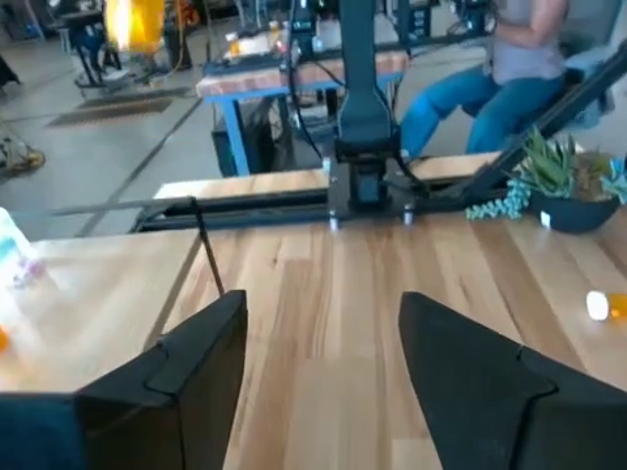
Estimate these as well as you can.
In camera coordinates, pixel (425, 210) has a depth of 63 centimetres.
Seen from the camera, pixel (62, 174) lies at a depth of 321 centimetres.
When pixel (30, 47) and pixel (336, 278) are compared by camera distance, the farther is pixel (30, 47).
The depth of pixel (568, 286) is 48 centimetres.
